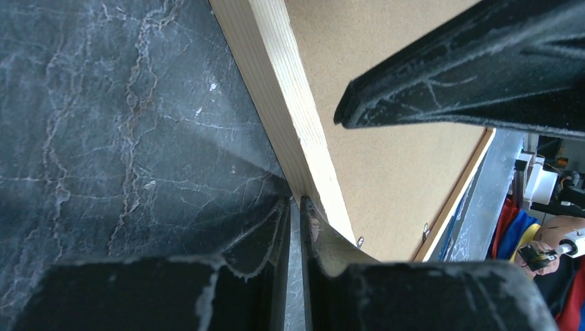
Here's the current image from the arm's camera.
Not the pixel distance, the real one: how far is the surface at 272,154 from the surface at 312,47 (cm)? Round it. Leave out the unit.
5
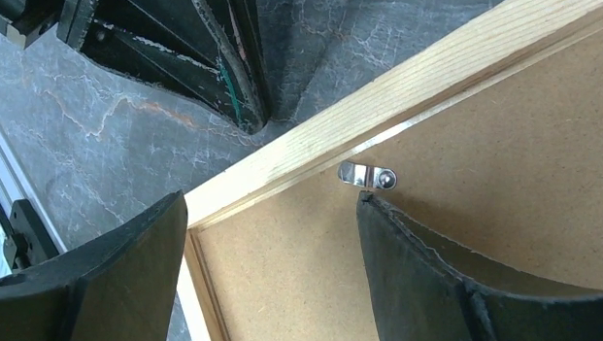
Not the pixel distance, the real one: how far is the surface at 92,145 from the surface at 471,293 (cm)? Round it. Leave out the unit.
29
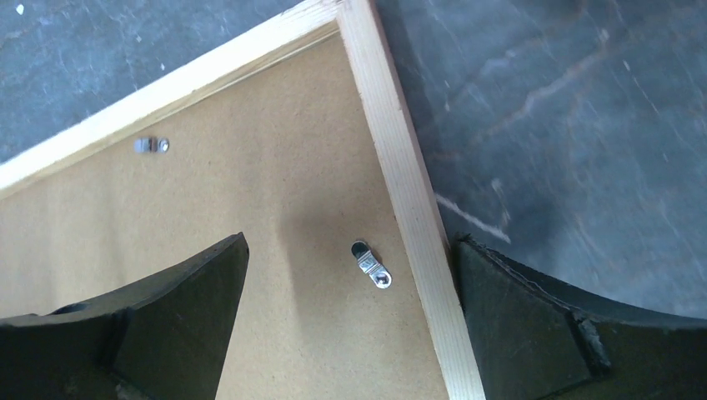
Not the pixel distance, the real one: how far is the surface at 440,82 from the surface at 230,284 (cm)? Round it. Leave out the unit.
12
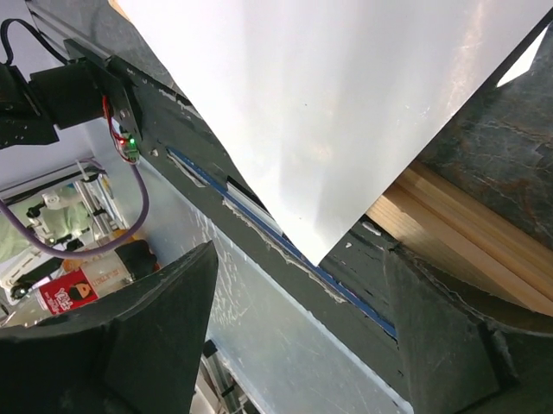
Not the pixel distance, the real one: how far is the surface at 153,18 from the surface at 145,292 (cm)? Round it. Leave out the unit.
20
